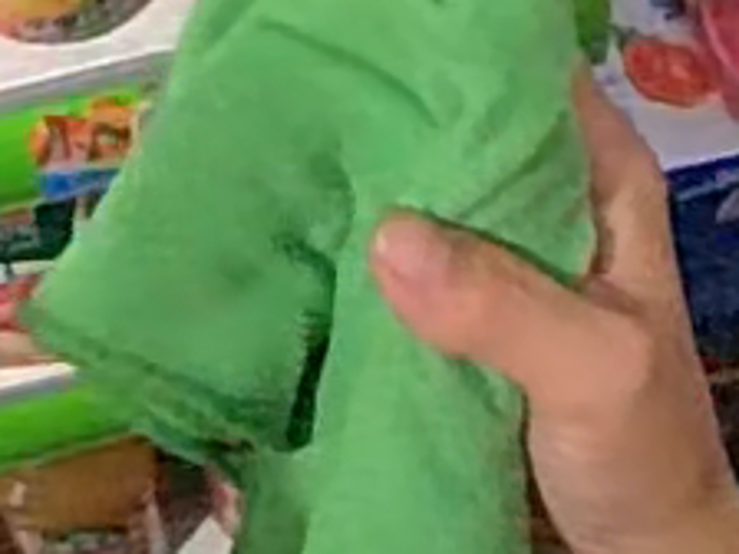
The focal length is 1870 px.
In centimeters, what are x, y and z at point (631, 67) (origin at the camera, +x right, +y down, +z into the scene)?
(13.8, -11.0, 100.3)

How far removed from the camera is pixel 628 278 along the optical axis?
35.8cm

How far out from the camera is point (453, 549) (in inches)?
13.64

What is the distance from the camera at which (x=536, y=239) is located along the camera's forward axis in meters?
0.339

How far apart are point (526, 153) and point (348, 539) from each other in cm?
8.5

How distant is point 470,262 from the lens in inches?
12.83

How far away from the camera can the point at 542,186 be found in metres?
0.331

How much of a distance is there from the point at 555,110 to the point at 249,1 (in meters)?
0.067

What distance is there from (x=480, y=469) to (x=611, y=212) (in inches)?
2.18

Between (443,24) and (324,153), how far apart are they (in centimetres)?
5.8

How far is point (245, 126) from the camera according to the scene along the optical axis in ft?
1.136

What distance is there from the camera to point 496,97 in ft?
1.025

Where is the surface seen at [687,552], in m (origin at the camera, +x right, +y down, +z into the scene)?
(0.062, 0.054, 0.371)

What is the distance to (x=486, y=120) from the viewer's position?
31.5 centimetres

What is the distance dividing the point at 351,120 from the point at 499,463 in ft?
0.233

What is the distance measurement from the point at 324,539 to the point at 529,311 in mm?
67

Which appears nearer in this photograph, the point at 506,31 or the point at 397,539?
the point at 506,31

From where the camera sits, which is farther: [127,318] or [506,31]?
[127,318]

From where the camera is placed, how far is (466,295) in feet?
1.061

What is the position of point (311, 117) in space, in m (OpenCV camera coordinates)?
(-0.011, -0.030, 0.353)
